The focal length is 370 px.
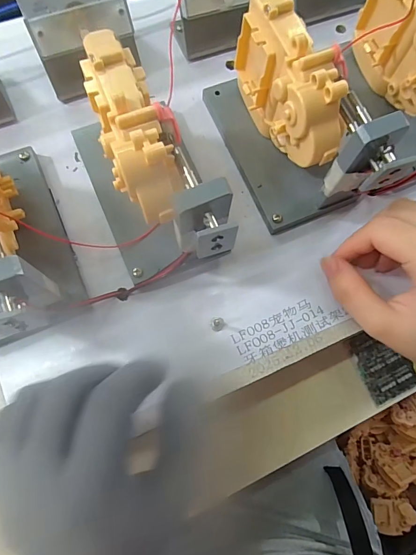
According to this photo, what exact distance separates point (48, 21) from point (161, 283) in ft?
0.584

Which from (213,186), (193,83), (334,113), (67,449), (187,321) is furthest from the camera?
(193,83)

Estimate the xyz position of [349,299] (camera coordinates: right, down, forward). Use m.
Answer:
(0.086, 0.014, 0.223)

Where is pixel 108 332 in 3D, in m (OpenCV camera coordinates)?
(-0.063, 0.035, 0.237)

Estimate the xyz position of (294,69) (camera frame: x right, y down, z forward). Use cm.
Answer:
(4.7, -11.1, 20.3)

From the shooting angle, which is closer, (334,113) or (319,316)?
(334,113)

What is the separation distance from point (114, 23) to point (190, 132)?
8.2 centimetres

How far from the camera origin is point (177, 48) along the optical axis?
0.978ft

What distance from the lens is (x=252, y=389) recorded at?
0.288 m

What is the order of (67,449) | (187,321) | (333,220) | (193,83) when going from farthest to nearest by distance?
1. (193,83)
2. (333,220)
3. (187,321)
4. (67,449)

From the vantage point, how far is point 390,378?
0.992ft

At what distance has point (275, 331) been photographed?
0.789 feet

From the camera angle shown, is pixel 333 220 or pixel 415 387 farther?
pixel 415 387

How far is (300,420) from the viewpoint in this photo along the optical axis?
0.291m

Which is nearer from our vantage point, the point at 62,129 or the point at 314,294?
the point at 314,294

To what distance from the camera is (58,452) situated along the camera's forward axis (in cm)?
14.3

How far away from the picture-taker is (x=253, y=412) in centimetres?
28.3

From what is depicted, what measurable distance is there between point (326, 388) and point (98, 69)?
26.9 cm

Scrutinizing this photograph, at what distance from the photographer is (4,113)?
26.6 cm

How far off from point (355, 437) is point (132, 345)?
760mm

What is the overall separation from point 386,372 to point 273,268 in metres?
0.145

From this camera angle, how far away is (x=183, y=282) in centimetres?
24.6

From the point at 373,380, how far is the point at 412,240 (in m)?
0.145
